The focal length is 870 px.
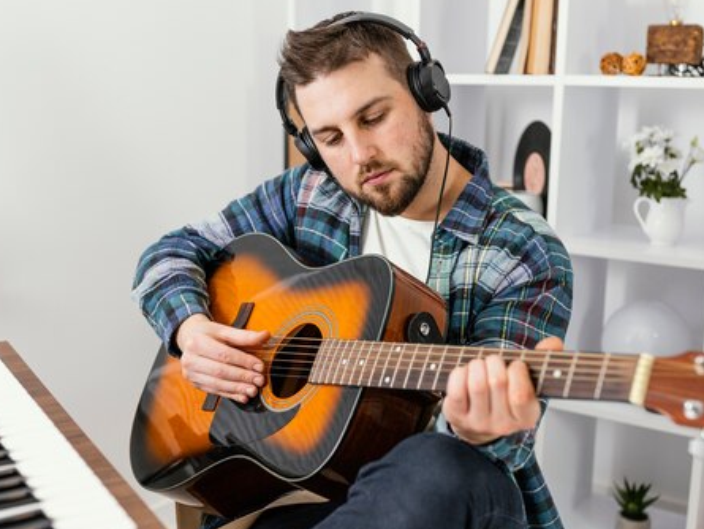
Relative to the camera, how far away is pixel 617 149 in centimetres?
213

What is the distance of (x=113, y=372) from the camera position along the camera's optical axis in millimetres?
2081

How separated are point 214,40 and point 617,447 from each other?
1.47m

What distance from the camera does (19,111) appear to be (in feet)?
5.87

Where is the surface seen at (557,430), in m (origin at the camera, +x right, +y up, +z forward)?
(0.49, -0.39, 2.06)

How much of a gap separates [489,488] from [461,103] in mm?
1410

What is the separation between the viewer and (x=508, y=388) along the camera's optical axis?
844 millimetres

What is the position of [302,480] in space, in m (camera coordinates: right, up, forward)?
(-0.06, -0.27, 1.08)

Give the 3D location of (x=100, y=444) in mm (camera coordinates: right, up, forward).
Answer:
(-597, -427, 2076)

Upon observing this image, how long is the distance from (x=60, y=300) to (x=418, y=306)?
111 centimetres

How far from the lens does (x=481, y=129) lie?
2.29 metres

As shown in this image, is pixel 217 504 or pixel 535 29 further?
pixel 535 29

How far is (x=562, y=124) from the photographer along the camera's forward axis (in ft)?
6.20

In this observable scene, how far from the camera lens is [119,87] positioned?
1970 millimetres

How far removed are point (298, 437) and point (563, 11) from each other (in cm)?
121

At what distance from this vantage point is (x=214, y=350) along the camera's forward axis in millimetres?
1206

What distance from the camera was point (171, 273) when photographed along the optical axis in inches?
55.5

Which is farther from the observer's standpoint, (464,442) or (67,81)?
(67,81)

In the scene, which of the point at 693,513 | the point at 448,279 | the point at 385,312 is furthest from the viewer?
the point at 693,513

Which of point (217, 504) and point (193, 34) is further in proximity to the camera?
point (193, 34)

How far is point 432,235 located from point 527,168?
33.4 inches

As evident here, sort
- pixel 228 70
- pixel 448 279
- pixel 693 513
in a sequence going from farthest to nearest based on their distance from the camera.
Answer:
pixel 228 70 > pixel 693 513 > pixel 448 279

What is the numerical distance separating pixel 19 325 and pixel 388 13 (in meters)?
1.27
